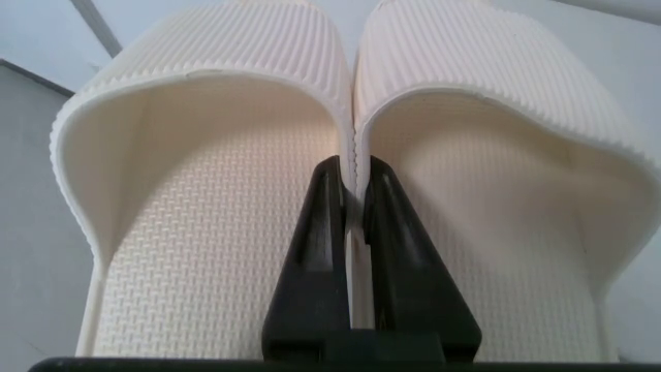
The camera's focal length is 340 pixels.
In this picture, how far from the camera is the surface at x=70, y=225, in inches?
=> approx. 50.3 inches
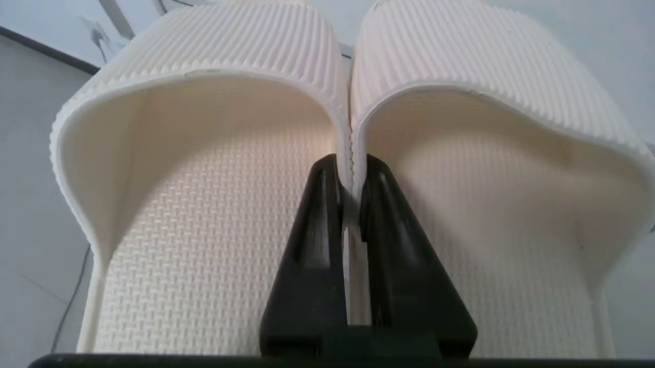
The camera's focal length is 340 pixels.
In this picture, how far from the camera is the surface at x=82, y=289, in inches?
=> approx. 45.6 inches
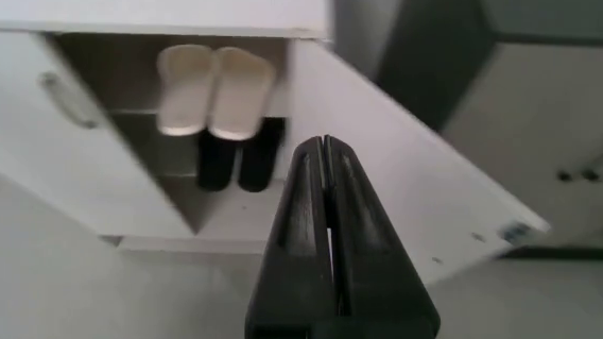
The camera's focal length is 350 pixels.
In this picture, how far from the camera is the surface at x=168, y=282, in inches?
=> approx. 42.7 inches
